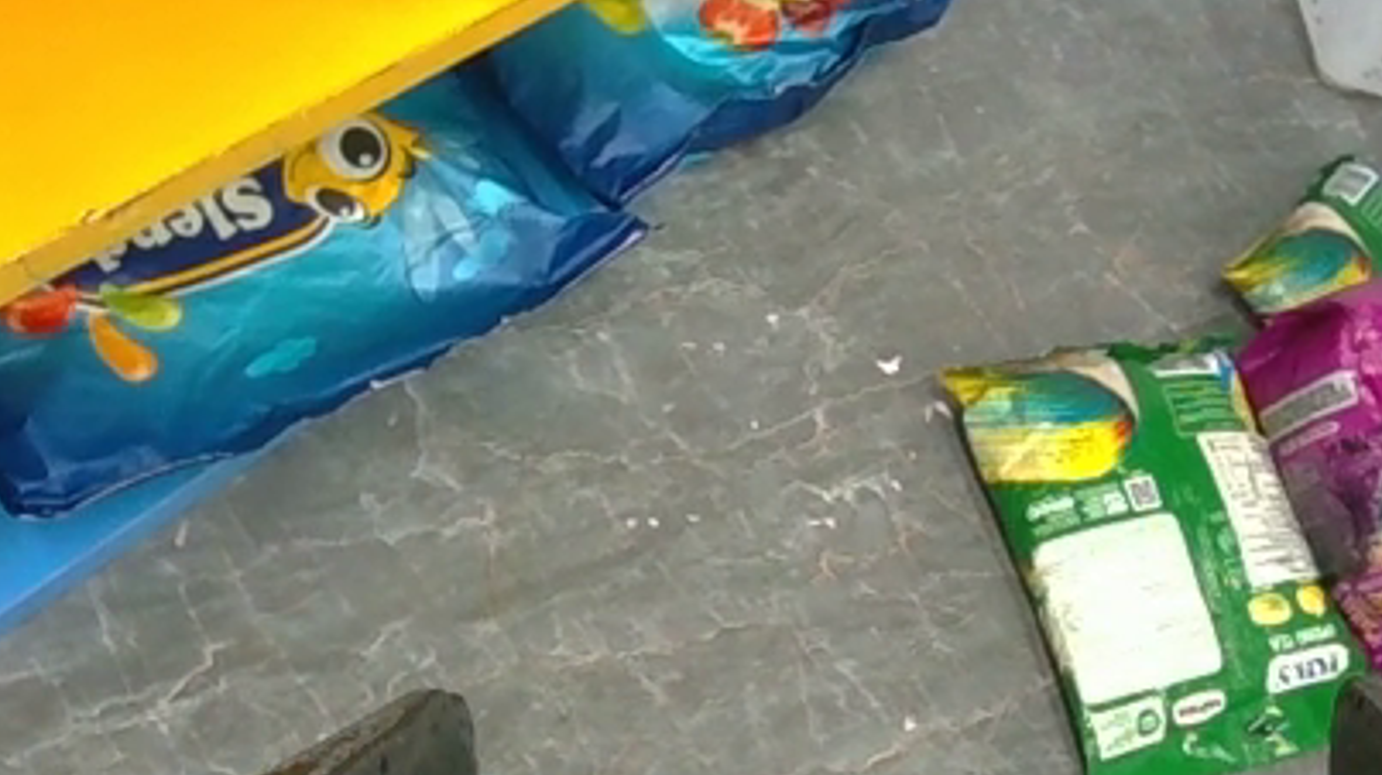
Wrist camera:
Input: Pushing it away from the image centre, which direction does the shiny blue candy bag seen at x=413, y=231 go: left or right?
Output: left
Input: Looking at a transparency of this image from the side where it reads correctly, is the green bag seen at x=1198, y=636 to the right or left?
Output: right
